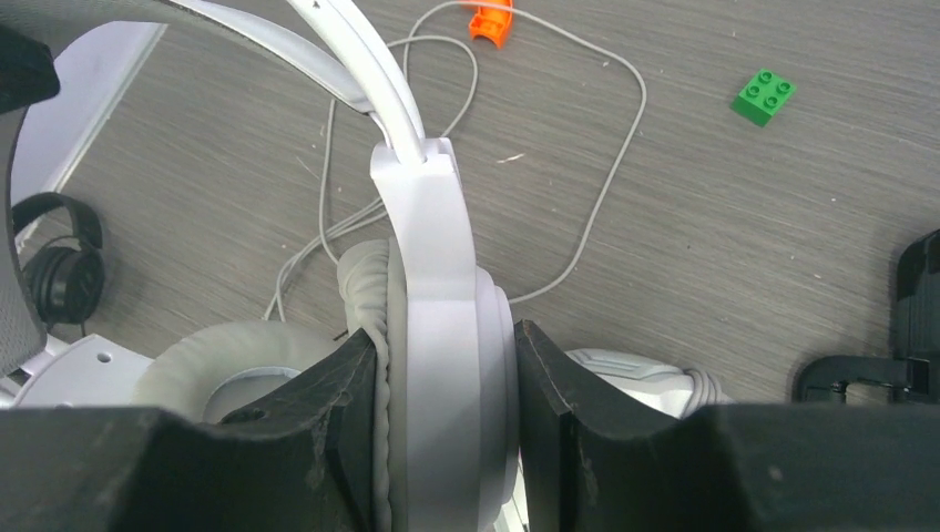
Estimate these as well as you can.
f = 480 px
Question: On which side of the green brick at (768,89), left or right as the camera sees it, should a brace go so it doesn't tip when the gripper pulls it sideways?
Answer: Left.

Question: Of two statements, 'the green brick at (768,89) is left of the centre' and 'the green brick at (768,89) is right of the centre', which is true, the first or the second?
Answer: The second.

